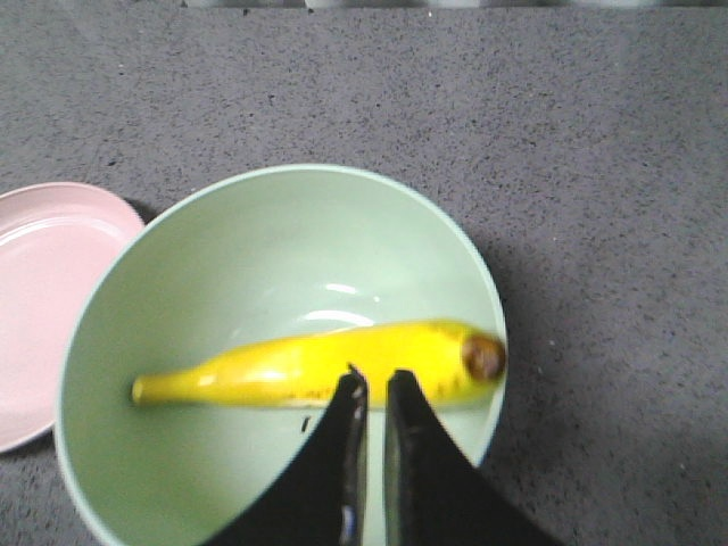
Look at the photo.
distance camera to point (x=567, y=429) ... 29.2 centimeters
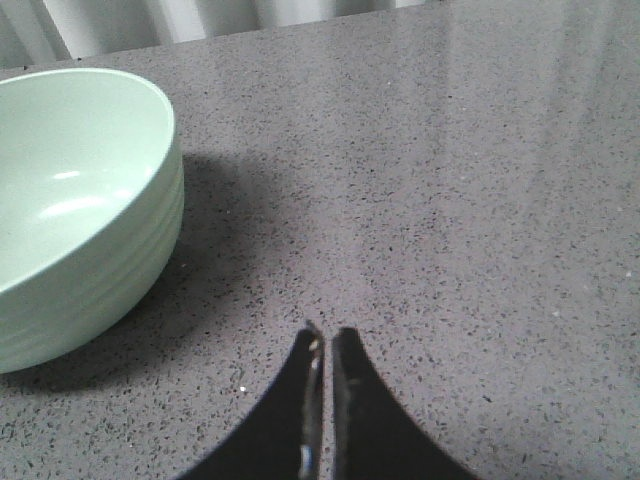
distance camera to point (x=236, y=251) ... 31.3 centimeters
